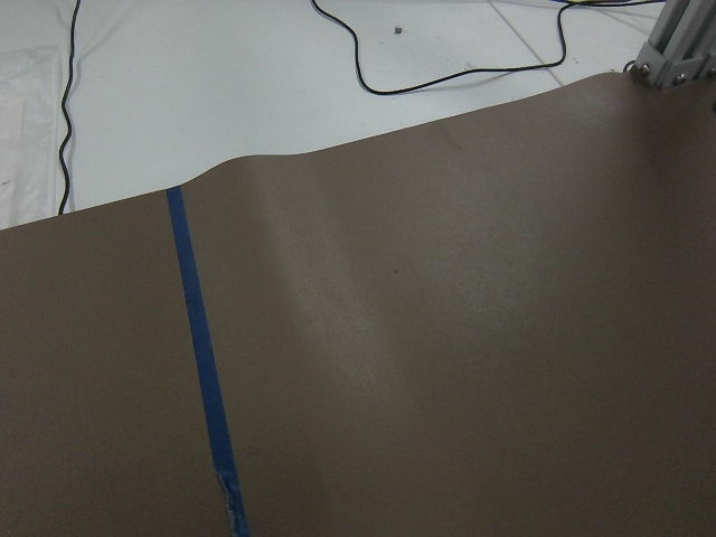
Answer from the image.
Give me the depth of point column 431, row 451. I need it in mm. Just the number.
259
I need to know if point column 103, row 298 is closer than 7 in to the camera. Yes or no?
no
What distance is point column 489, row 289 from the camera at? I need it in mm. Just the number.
310
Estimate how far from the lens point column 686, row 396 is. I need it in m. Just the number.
0.272
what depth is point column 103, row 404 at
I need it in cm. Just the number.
27.6
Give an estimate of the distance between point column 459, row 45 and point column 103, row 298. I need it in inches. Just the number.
19.7
